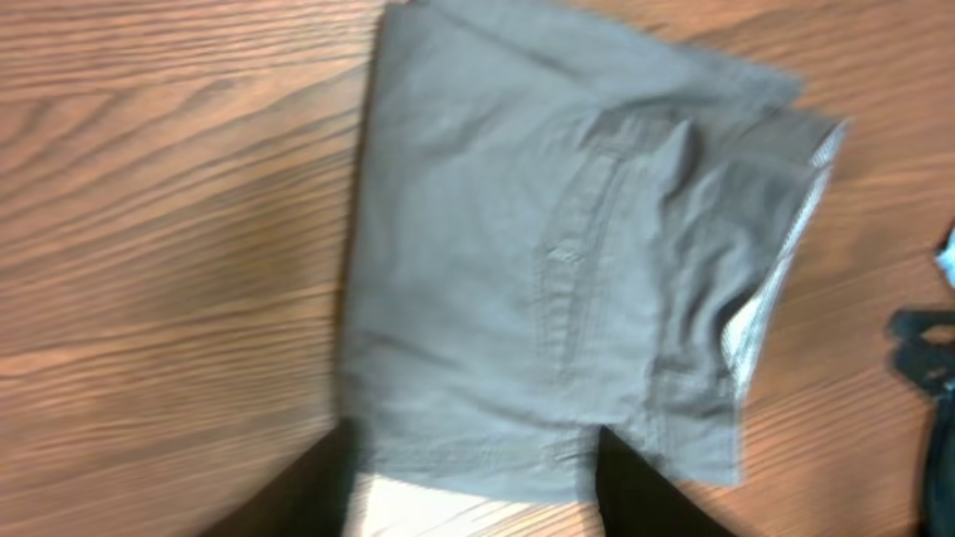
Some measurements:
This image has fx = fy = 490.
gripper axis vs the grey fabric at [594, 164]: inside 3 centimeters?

No

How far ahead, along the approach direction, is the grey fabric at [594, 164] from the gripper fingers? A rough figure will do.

Approximately 24 centimeters.

